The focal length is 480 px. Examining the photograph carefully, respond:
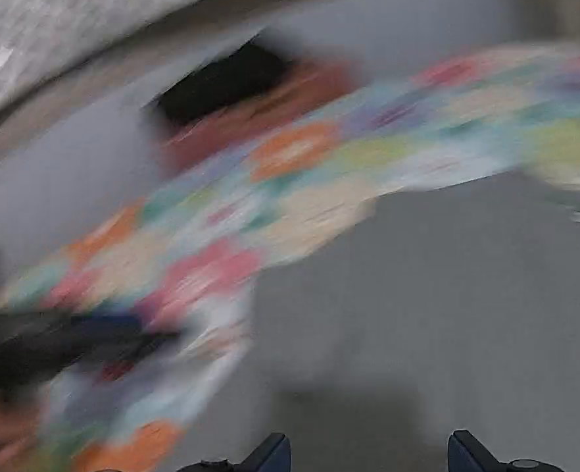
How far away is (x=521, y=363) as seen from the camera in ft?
1.080

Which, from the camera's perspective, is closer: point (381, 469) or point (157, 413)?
point (381, 469)

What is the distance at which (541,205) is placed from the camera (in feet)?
1.534

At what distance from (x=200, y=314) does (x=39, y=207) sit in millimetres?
837

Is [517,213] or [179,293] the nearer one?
[517,213]

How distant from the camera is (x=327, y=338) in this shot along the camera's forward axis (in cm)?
42.5

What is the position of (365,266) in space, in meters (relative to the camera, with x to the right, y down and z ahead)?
(0.076, 0.031, 0.483)

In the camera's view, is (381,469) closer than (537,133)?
Yes

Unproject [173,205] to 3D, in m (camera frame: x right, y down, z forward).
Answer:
(-0.188, -0.054, 0.780)

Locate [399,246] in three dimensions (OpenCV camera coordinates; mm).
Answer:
(111, 10, 490)

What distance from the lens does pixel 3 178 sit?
1071 mm

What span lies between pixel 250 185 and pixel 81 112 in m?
0.633

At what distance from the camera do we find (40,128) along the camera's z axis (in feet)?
3.510

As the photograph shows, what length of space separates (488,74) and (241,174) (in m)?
0.467

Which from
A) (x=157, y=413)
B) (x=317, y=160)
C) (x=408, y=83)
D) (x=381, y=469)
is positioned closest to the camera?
(x=381, y=469)

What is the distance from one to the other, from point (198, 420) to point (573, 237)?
39.2cm

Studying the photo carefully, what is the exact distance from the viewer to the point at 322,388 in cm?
38.2

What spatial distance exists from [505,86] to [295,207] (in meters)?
0.425

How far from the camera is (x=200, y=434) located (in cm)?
39.2

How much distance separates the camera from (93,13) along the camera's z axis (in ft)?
3.253

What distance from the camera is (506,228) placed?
1.503ft

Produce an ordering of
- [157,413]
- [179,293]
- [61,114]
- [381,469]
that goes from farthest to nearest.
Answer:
[61,114] → [179,293] → [157,413] → [381,469]

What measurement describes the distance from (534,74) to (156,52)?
0.839 meters
